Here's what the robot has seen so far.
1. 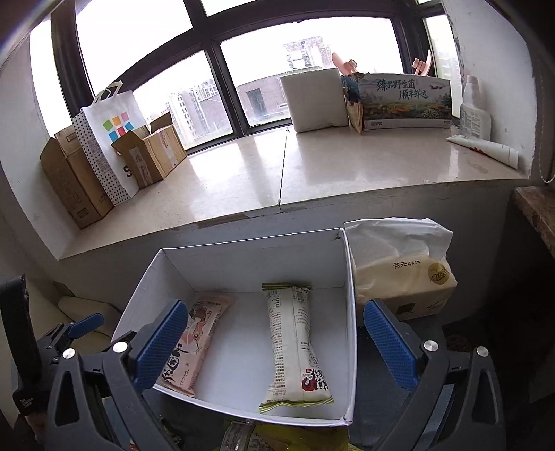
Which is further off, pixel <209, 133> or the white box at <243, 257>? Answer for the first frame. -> pixel <209, 133>
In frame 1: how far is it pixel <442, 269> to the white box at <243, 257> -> around 266 mm
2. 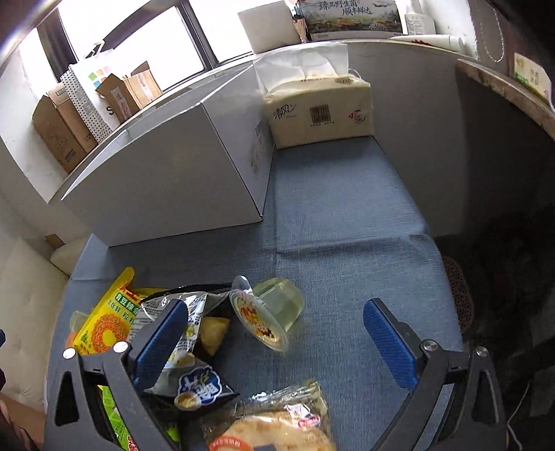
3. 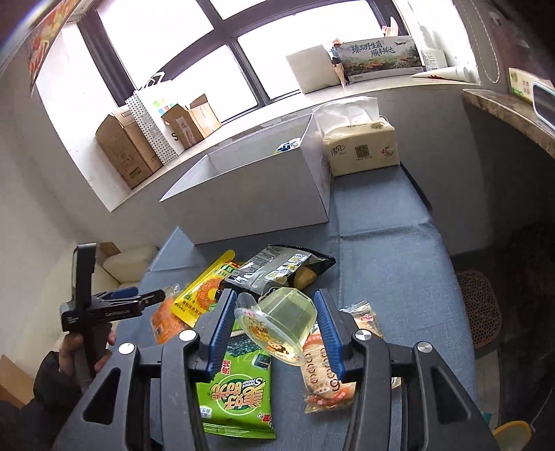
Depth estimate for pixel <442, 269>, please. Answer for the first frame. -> around 196 mm
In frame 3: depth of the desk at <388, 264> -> around 211 mm
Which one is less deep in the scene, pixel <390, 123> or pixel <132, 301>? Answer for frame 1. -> pixel <132, 301>
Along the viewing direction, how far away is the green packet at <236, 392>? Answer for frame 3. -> around 155 mm
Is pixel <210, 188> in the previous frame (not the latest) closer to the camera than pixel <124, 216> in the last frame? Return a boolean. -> true
